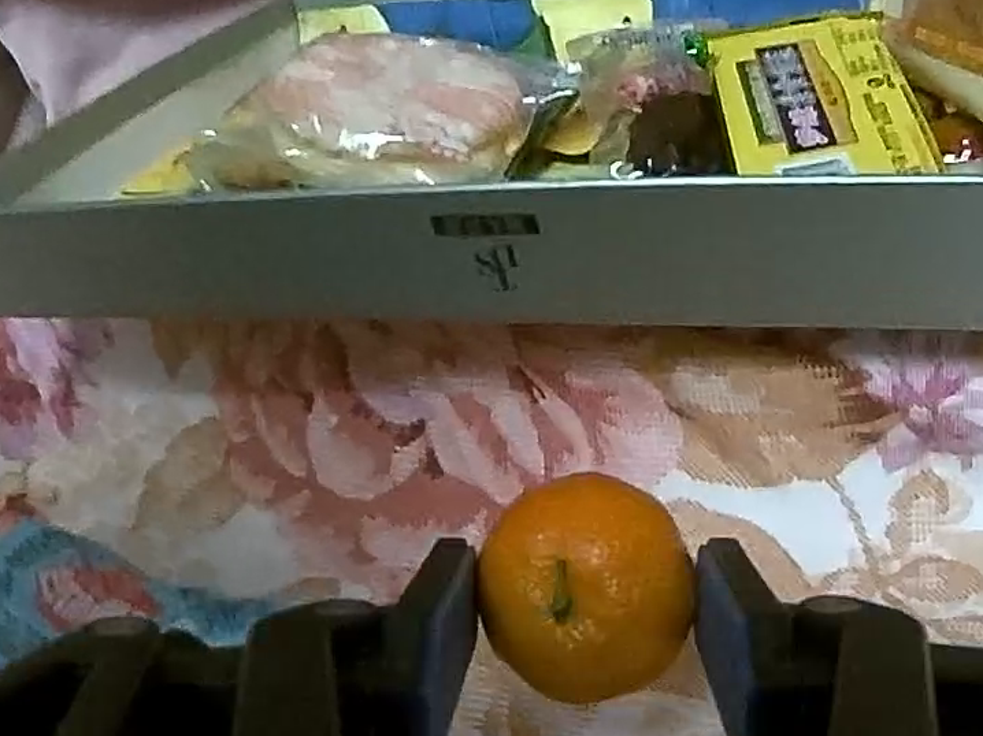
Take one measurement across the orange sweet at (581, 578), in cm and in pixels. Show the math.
True span: about 3.0 cm
Opposite edges: (549, 481), (620, 694)
Span in the image = sqrt((620 - 549)^2 + (694 - 481)^2) = 225 px
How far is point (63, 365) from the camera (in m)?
0.315
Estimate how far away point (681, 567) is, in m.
0.129
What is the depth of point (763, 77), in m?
0.252
